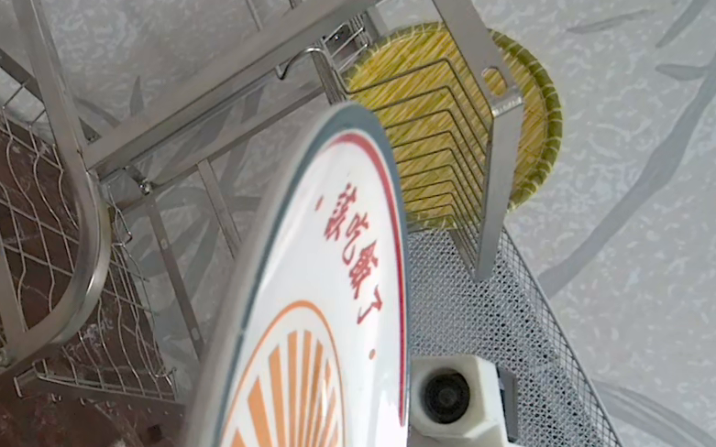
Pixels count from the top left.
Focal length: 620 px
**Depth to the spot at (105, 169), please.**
Approx. 11.6 inches

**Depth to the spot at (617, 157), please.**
Approx. 29.4 inches

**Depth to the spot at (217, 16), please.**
Approx. 27.5 inches

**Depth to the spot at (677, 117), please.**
Approx. 29.6 inches

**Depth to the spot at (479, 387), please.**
Approx. 10.5 inches

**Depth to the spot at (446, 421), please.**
Approx. 10.5 inches

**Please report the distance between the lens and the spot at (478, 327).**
Approx. 28.0 inches

